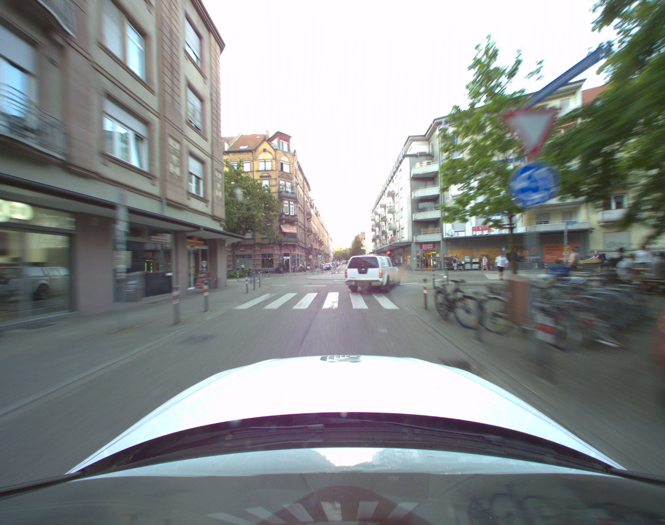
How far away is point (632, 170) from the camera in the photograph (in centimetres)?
617

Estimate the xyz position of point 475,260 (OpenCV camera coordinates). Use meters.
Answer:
(14.95, -0.05, 26.86)

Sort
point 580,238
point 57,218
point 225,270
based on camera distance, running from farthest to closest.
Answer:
1. point 580,238
2. point 225,270
3. point 57,218

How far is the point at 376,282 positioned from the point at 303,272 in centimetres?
2936

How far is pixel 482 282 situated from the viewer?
1402cm

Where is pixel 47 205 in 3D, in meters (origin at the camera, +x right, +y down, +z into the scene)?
(-7.33, -1.38, 6.29)

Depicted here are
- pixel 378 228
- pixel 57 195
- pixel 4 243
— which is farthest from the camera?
pixel 378 228

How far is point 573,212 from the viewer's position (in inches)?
987

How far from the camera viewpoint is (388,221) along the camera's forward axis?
149ft

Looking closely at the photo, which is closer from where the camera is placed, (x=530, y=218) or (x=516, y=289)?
(x=516, y=289)

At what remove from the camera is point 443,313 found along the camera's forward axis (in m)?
6.77

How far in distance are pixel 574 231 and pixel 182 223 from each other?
30675 millimetres

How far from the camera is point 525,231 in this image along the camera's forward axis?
84.5 feet

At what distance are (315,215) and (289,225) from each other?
32779mm

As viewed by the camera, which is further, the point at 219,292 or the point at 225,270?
the point at 225,270

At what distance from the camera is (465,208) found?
1071 cm

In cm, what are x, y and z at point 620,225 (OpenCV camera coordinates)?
(842, -104, 739)

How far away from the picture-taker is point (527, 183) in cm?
346

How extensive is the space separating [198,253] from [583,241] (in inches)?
1292

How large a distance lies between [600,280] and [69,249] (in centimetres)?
1312

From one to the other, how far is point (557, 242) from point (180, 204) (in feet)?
104

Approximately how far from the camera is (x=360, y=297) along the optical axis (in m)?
10.3

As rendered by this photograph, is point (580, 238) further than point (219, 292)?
Yes
